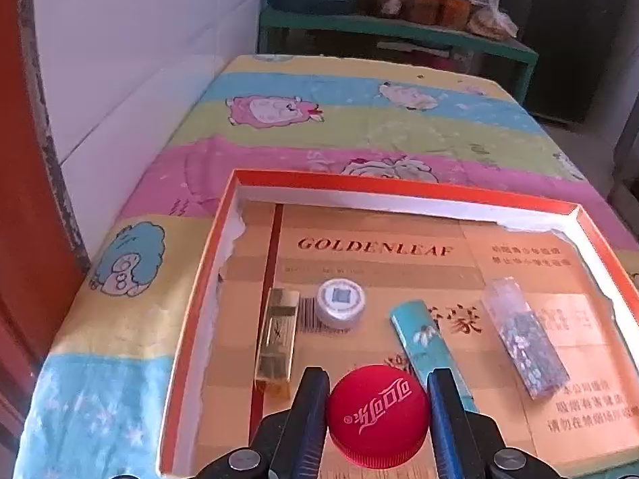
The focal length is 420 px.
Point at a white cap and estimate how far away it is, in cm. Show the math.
Pixel: (341, 301)
Endpoints: (316, 303), (365, 303)
Size in pixels = 365 - 316 = 49 px
Real size ≈ 2.9 cm
Depth = focal length × real size / size in pixels = 420 × 2.9 / 49 = 24.9 cm
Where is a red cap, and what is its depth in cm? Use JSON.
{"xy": [379, 407], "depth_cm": 10.9}
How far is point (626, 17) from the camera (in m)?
1.791
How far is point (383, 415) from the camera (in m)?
0.109
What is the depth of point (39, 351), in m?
0.191
